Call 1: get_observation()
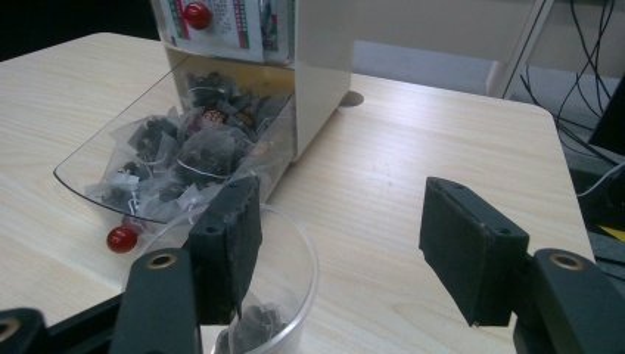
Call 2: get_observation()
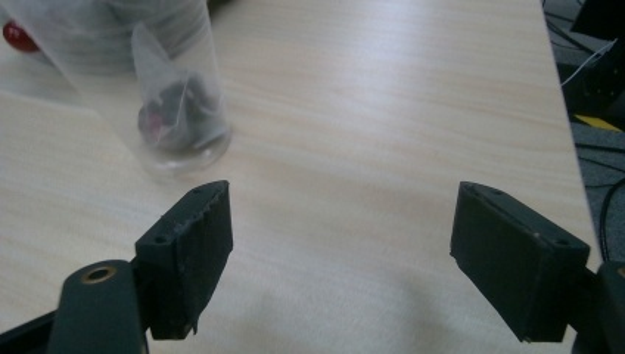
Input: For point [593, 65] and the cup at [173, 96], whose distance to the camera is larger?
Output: Point [593, 65]
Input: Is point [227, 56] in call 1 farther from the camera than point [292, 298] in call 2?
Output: Yes
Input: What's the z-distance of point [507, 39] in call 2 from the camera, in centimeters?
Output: ~22.5 centimeters
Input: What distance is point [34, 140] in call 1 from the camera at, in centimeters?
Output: ~34.5 centimeters
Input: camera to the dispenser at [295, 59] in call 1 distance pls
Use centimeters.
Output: ~23.1 centimeters
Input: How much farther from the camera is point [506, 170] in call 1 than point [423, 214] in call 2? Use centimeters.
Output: 16.8 centimeters
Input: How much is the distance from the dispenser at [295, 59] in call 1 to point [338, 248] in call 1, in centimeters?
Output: ~14.2 centimeters
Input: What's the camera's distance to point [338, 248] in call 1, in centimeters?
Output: ~23.9 centimeters
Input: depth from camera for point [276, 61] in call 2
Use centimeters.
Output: ~21.5 centimeters
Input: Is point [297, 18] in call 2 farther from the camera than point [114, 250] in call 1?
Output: Yes
